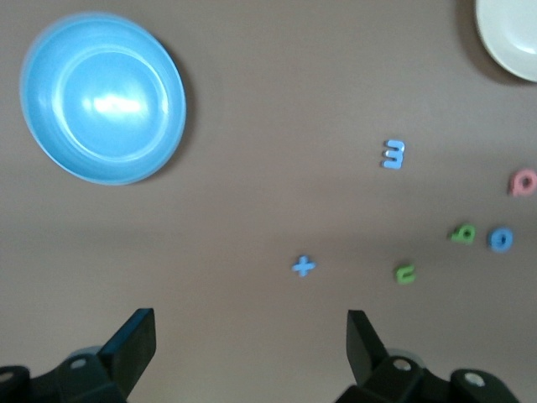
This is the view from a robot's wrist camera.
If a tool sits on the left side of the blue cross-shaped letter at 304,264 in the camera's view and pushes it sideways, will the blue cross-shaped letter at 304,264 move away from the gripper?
yes
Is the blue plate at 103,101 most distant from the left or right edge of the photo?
right
